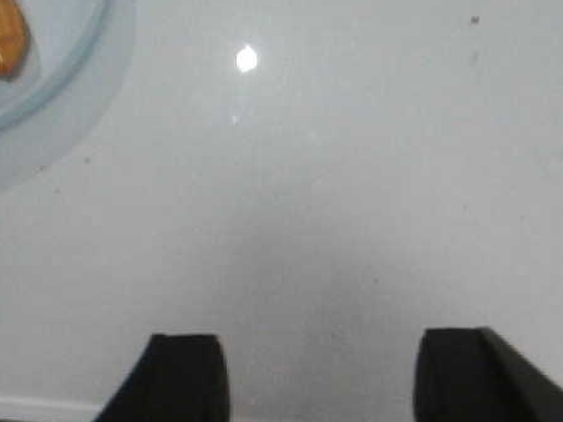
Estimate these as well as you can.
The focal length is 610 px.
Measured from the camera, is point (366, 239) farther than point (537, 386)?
Yep
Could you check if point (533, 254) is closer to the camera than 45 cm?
Yep
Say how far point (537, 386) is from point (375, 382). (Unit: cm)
18.4
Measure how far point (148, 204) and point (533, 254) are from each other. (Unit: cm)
18.3
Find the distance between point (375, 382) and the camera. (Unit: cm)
26.6
